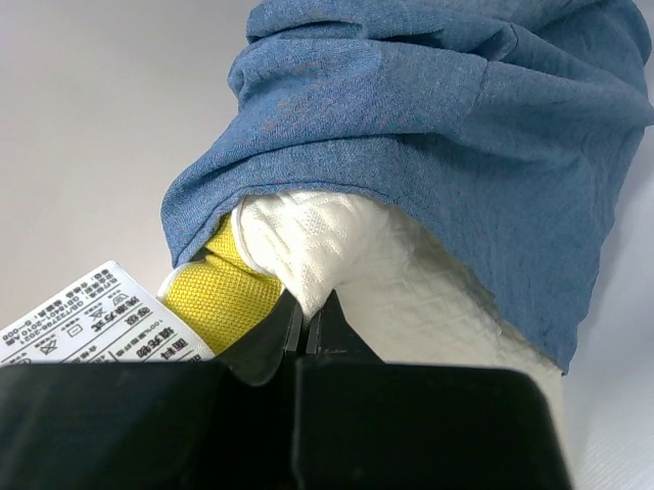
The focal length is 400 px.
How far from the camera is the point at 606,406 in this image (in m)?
0.36

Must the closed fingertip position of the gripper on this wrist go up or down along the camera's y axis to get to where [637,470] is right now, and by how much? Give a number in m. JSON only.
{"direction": "down", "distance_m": 0.177}

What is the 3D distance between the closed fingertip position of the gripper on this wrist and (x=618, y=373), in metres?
0.36

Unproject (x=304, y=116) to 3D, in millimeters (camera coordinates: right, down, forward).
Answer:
(-10, -44, 135)

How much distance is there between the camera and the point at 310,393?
3.2cm

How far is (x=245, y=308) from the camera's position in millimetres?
137

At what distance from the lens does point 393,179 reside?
0.15m

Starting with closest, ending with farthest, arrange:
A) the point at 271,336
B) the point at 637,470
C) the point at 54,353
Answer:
1. the point at 271,336
2. the point at 54,353
3. the point at 637,470

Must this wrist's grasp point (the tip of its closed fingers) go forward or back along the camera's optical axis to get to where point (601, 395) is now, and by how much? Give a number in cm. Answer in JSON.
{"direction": "forward", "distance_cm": 21.9}

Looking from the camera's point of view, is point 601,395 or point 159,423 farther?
point 601,395

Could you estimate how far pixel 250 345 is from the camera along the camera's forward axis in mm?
87

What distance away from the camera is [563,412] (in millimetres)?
380

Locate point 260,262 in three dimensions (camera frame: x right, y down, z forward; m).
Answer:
(-0.024, 0.005, 0.130)

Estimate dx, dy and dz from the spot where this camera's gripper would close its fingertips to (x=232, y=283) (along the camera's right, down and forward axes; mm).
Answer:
(-29, -4, -12)

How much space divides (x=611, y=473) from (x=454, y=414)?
17.47 inches

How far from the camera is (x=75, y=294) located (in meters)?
0.14

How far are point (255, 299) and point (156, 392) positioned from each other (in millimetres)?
108

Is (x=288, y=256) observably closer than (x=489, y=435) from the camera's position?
No

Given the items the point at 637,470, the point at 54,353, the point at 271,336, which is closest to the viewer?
the point at 271,336

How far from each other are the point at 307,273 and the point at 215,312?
0.04 metres

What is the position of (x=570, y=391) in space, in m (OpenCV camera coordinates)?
(0.228, 0.139, 0.383)

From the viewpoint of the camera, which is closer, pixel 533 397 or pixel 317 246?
pixel 533 397

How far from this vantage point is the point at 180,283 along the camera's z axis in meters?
0.14

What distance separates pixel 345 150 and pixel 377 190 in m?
0.02

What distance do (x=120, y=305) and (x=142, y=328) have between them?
0.01 metres

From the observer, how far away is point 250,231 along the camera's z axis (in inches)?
5.24
